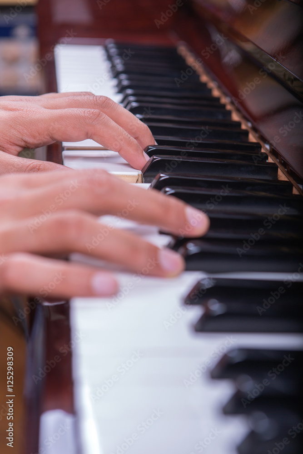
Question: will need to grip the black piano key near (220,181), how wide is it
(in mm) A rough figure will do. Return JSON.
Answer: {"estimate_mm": 8}

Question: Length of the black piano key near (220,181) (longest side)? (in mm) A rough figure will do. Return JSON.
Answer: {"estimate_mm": 90}

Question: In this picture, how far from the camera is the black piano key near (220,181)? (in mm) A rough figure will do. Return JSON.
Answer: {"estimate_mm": 445}

